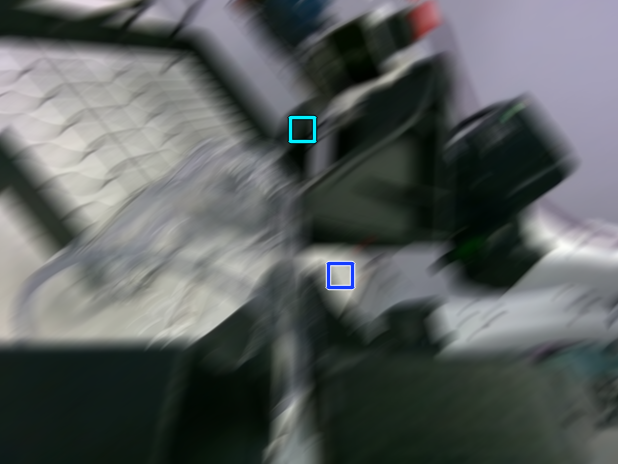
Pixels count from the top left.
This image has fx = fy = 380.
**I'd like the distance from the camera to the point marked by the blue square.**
Looks like 66.8 centimeters.

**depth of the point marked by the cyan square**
Its depth is about 24.4 centimeters.

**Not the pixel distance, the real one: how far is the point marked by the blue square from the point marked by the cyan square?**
Close to 45.0 centimeters.

